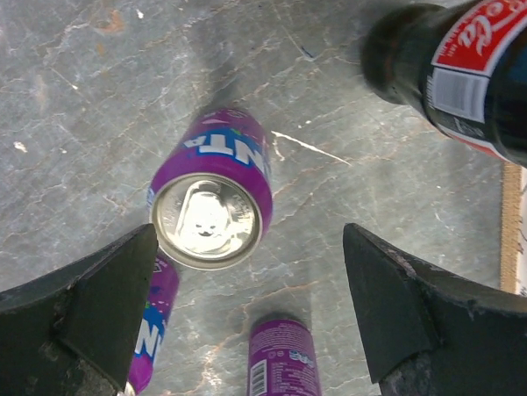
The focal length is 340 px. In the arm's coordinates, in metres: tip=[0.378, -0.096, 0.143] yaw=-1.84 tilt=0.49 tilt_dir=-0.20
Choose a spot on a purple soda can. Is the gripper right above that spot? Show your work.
Purple soda can: at (210, 191)
Spot straight below the gripper: (249, 214)
Error right in the picture: about -0.018 m
Error up in the picture: about 0.013 m
Picture right, in the arm's axes = (cos(yaw), sin(yaw)) = (cos(-1.84), sin(-1.84)) = (-0.266, -0.964)
Picture up, in the arm's axes = (-sin(yaw), cos(yaw)) = (0.964, -0.266)
Move = error right * picture right + error up * picture up = -0.018 * (-0.266, -0.964) + 0.013 * (0.964, -0.266) = (0.017, 0.014) m
Goal = tip + move = (0.378, -0.096) + (0.017, 0.014) = (0.395, -0.082) m
Distance to move = sqrt(0.017^2 + 0.014^2) = 0.022 m
Lined up (within 0.02 m)? 0.022 >= 0.02, so no
